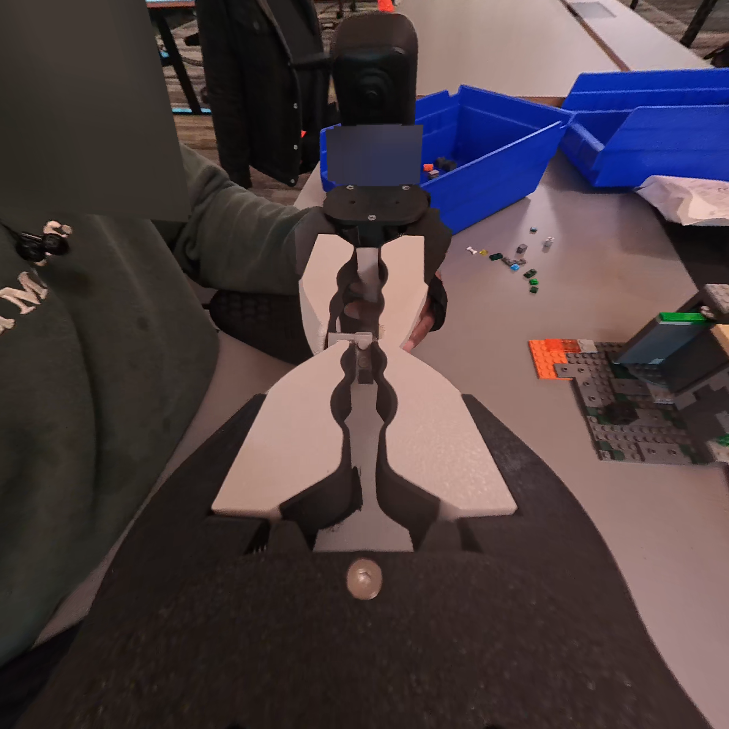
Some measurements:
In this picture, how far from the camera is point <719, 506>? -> Estimated at 23.9 centimetres.
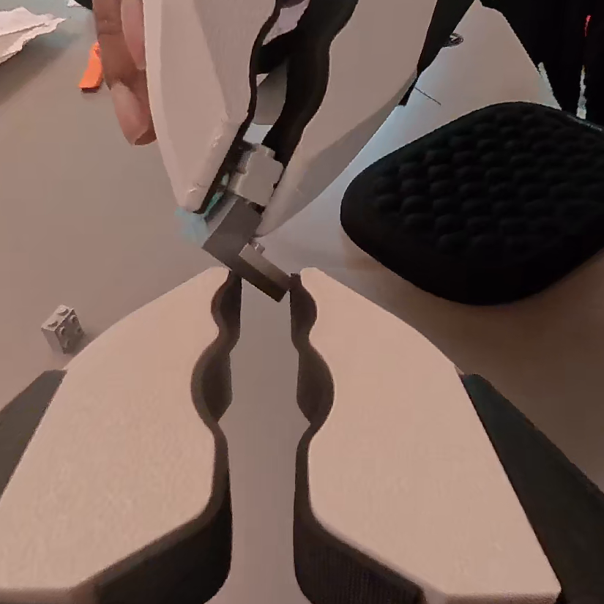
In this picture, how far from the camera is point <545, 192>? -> Estimated at 32.8 centimetres.
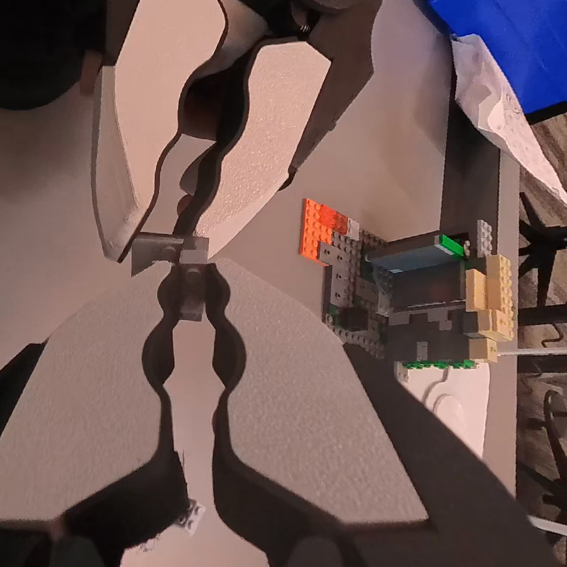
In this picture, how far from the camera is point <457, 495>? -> Estimated at 7.2 centimetres.
